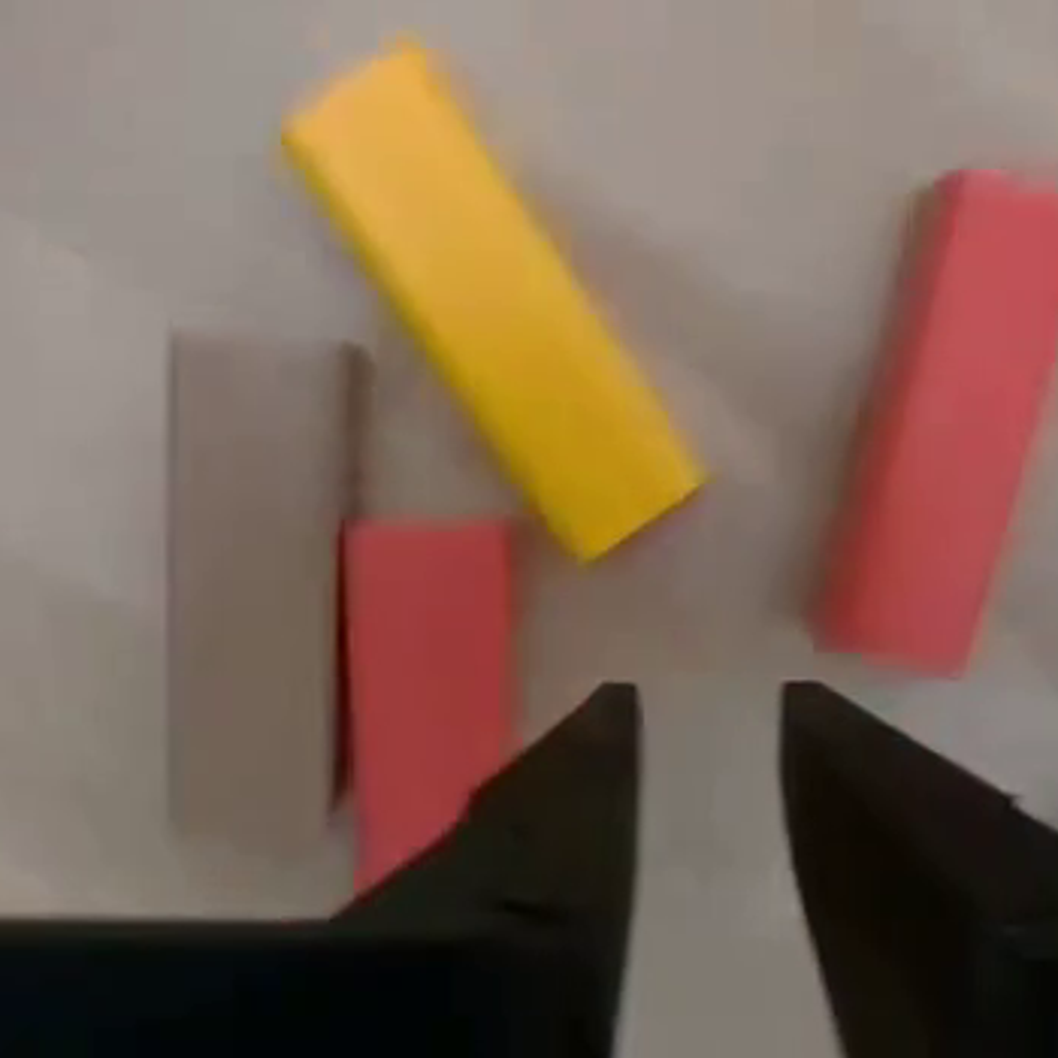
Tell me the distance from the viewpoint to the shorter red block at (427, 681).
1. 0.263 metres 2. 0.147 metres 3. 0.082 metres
2
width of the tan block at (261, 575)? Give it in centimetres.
2.3 centimetres
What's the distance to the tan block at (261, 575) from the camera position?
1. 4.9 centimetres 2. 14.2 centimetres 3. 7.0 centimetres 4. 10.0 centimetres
2
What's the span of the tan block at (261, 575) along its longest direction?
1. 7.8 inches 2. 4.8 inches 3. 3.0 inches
3
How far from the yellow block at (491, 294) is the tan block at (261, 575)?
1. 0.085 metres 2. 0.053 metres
2
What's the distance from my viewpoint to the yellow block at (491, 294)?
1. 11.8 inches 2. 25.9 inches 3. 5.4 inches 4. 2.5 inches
3
